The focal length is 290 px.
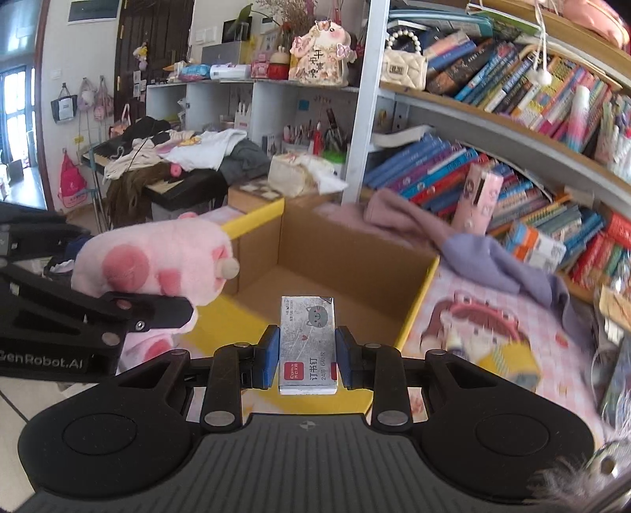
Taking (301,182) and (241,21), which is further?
(241,21)

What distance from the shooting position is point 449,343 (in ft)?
1.218

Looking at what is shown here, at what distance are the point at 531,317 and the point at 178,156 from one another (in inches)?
38.00

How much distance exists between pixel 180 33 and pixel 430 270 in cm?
178.9

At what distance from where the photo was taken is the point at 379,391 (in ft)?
0.219

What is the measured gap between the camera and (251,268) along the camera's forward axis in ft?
1.376

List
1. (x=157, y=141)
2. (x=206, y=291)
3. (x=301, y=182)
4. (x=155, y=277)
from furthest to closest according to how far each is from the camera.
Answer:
(x=157, y=141)
(x=301, y=182)
(x=206, y=291)
(x=155, y=277)

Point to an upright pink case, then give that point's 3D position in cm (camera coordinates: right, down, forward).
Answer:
(479,197), at (36.4, -13.5, 52.7)

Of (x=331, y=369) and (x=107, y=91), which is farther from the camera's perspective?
(x=107, y=91)

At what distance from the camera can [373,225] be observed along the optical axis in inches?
24.50

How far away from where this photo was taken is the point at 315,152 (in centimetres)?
75.3

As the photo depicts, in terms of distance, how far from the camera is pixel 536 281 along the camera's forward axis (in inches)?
18.50

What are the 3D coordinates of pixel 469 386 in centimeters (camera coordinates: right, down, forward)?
(4.6, 3.4, 6.8)

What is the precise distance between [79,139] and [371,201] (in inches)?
97.68

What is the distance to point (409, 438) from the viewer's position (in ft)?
0.162

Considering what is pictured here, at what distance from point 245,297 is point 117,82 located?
2532mm

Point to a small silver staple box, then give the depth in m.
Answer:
[308,339], 0.138 m

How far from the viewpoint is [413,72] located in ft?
1.705

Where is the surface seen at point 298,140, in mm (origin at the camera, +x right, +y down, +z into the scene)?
(-22, -408, 926)
